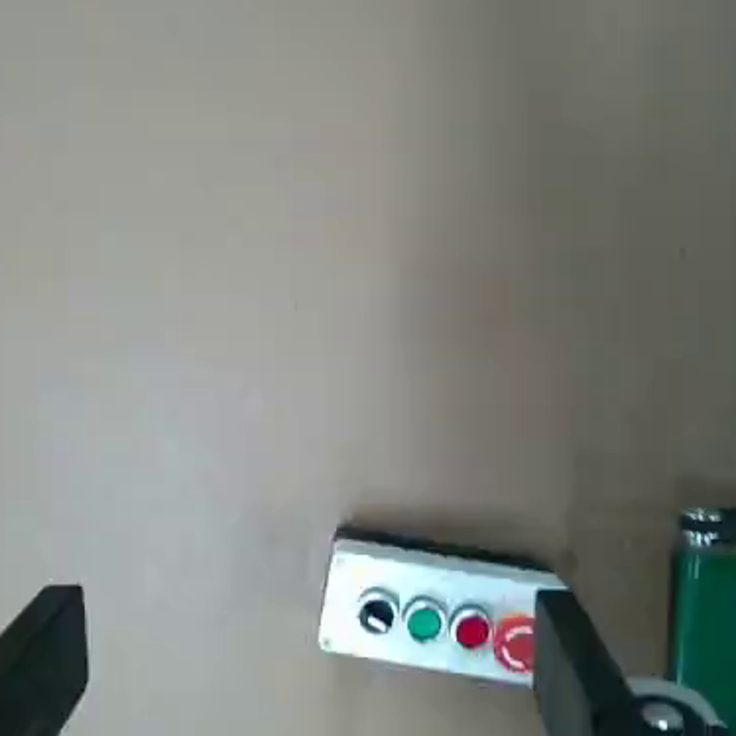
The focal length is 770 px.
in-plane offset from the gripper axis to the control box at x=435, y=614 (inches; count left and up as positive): (-2.2, -6.8)
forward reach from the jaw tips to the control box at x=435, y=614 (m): 0.346
